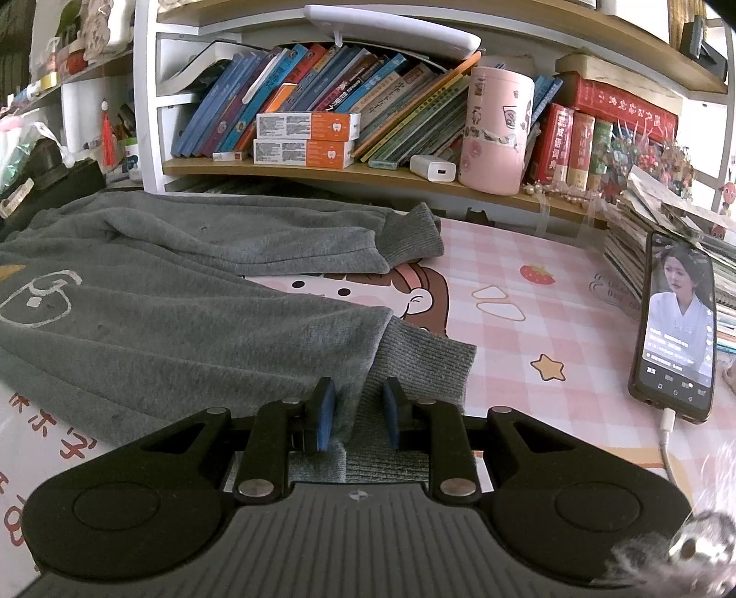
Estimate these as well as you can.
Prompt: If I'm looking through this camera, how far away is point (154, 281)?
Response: The scene depth at point (154, 281) is 24.2 cm.

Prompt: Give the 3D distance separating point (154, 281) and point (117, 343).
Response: The real-world distance between point (154, 281) and point (117, 343) is approximately 7.1 cm.

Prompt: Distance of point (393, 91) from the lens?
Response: The range from the camera to point (393, 91) is 43.3 cm.

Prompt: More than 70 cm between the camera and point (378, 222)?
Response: No

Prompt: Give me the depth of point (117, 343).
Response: The range from the camera to point (117, 343) is 18.6 cm.

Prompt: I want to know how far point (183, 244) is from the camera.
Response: Point (183, 244) sits 26.9 cm from the camera.

